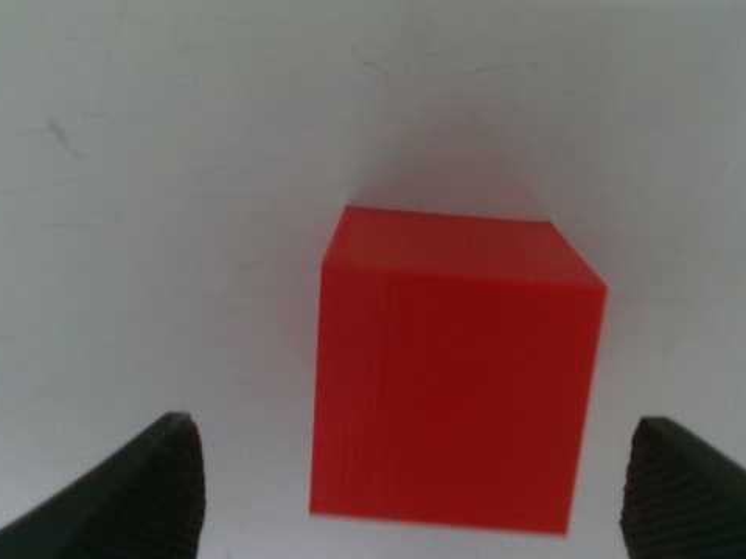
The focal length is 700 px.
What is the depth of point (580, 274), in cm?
12.9
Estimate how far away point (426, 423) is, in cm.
12.3
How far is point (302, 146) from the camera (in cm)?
15.9
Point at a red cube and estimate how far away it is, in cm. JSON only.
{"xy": [463, 295], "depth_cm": 11.7}
